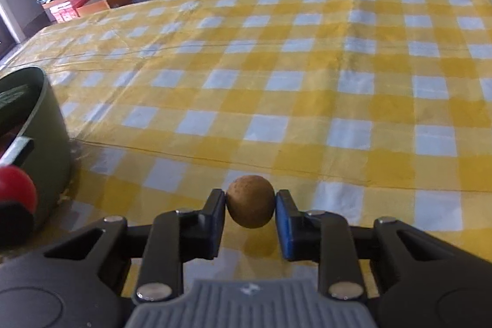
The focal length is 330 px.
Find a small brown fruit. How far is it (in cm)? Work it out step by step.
Location: (250, 195)
Endpoints: (250, 175), (250, 228)
Apparent span = 228 - 175 = 53 px
Real span: about 2.3 cm
Distance from the camera = focal length * real span / apparent span = 330 * 2.3 / 53 = 14.3 cm
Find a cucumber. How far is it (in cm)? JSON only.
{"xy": [0, 112], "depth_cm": 24.3}
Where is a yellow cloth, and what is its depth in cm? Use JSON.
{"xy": [448, 108], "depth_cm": 21.6}
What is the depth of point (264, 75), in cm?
29.7
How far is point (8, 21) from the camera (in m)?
2.056
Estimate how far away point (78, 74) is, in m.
0.407
